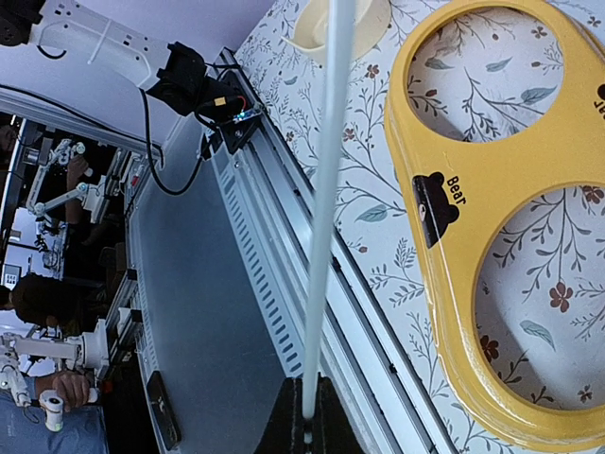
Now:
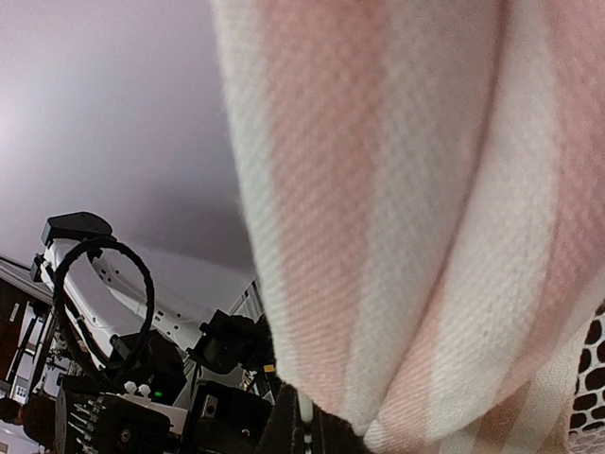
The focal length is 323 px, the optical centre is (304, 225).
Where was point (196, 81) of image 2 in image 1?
out of view
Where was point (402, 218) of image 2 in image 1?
out of view
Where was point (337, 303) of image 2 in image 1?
out of view
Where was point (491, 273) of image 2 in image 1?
out of view
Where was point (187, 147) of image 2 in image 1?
out of view
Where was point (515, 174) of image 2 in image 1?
out of view
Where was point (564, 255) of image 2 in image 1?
out of view
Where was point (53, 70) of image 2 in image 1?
out of view
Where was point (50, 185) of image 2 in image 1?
out of view
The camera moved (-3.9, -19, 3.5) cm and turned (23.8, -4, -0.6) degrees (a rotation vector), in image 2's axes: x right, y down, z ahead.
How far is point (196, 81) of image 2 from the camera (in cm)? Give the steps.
In image 1: out of view, so can't triangulate
Estimated depth ≈ 48.3 cm
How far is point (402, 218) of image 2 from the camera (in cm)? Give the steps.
In image 1: out of view, so can't triangulate
Estimated depth ≈ 5.6 cm
